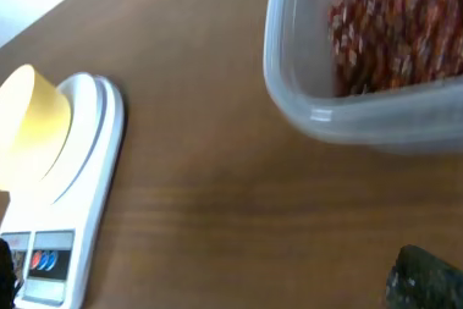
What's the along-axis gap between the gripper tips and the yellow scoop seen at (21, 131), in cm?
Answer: 20.7cm
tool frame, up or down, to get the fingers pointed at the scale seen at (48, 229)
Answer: down
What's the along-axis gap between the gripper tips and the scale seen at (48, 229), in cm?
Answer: 19.5cm
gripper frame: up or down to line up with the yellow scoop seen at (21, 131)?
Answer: down
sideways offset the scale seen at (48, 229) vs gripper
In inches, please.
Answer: 5.4in left
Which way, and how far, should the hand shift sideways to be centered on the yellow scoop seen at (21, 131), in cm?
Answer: 14.8cm left
